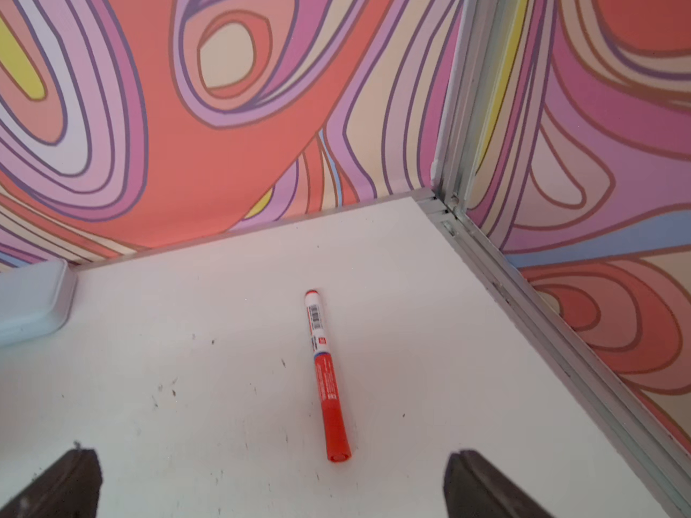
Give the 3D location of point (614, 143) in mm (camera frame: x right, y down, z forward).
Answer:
(199, -81, 317)

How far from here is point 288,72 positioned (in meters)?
0.385

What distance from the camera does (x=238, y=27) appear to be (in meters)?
0.346

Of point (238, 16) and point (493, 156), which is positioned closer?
point (238, 16)

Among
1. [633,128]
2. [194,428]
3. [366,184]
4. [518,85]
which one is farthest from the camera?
[366,184]

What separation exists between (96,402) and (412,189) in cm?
44.0

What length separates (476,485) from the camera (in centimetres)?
8.6

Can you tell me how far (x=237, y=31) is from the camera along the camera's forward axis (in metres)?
0.347

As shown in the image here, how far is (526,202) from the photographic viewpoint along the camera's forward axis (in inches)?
16.18

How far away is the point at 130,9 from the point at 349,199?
314mm

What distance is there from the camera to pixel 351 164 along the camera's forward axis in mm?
475

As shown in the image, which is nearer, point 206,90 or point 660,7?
point 660,7

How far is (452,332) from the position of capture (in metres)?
0.336

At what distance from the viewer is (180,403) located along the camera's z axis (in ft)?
0.904

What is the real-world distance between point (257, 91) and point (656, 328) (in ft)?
1.302

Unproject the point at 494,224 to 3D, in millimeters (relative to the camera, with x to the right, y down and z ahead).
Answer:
(167, -36, 458)

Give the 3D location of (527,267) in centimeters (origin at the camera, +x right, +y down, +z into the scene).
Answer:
(18.7, 0.9, 42.4)

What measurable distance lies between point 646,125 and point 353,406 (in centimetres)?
27.7

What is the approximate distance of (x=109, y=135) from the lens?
354 millimetres

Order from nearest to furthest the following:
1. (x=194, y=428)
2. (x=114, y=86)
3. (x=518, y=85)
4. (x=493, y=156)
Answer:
(x=194, y=428) → (x=114, y=86) → (x=518, y=85) → (x=493, y=156)

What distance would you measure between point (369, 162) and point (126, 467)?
40.2 cm

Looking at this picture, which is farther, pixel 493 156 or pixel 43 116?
pixel 493 156

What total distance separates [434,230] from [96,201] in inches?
15.70
